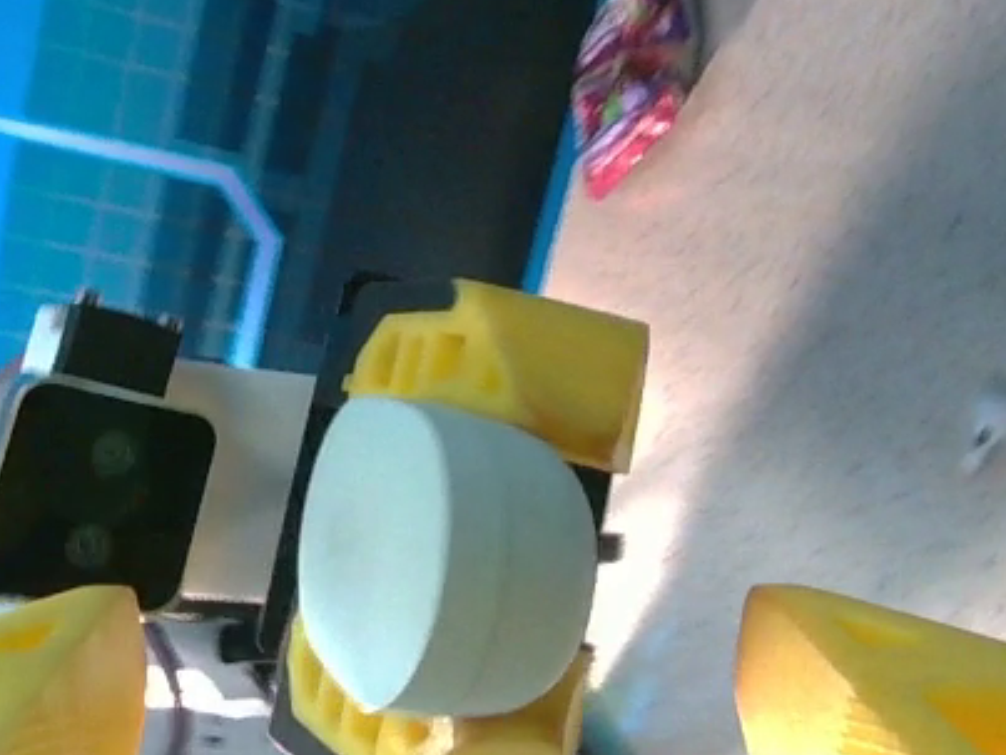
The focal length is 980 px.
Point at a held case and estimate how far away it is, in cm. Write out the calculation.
Position in the image: (449, 551)
Opposite edges: (431, 716), (462, 409)
Span in the image = √((462 - 431)² + (716 - 409)²) = 309 px
Physical span ≈ 3.8 cm
Depth = focal length × physical span / span in the image = 980 × 3.8 / 309 = 12.1 cm
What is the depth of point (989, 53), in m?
0.369
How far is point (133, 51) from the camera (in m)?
0.727
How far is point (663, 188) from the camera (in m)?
0.601
